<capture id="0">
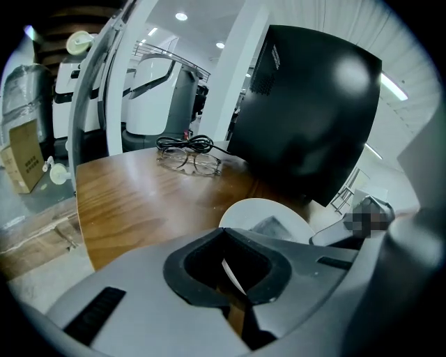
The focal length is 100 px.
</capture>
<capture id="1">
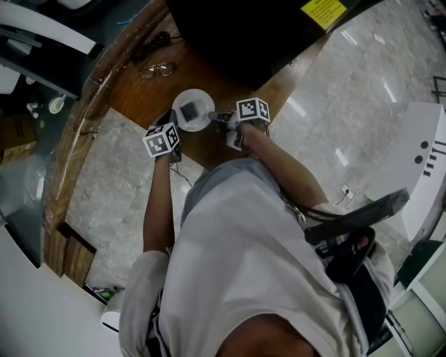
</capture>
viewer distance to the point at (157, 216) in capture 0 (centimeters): 14.7
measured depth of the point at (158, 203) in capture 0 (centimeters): 16.4
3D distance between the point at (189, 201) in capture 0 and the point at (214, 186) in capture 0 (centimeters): 7.9
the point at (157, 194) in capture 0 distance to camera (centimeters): 17.9
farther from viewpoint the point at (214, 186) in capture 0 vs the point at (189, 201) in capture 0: point at (214, 186) in capture 0
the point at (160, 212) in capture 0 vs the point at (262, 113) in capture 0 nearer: point at (160, 212) in capture 0
